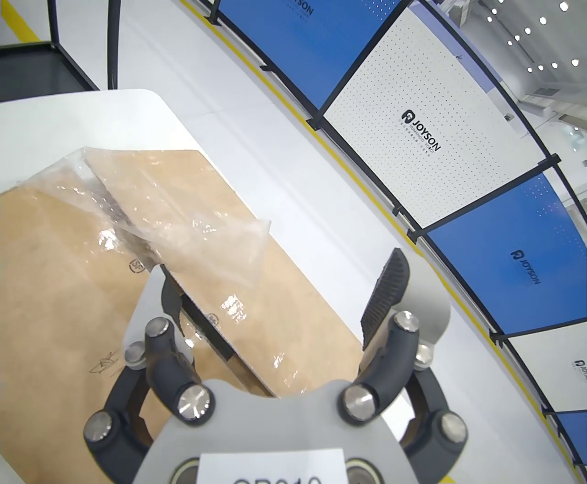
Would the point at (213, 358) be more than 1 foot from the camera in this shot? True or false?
false

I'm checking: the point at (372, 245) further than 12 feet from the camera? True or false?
false

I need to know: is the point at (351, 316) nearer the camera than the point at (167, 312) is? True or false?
false

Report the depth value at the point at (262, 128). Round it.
Maybe 6 feet.

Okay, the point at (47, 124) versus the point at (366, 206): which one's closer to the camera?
The point at (47, 124) is nearer the lens.

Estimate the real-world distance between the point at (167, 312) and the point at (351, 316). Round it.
Roughly 4 feet in a straight line.

